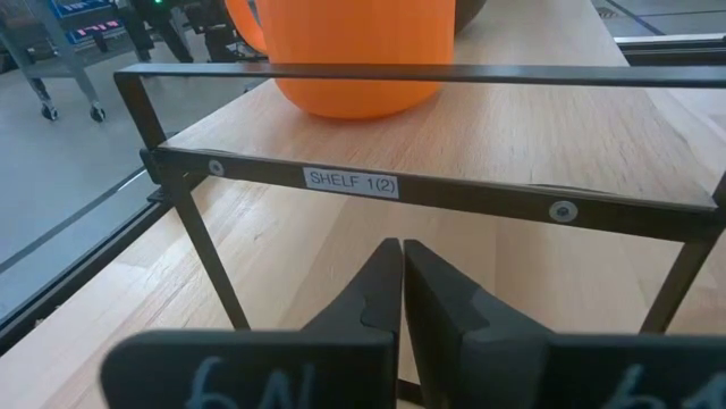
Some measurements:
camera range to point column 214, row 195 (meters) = 0.40
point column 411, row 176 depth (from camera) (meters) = 0.10
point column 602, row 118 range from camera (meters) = 0.12
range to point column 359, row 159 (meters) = 0.11
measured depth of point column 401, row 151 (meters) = 0.11
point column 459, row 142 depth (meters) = 0.11
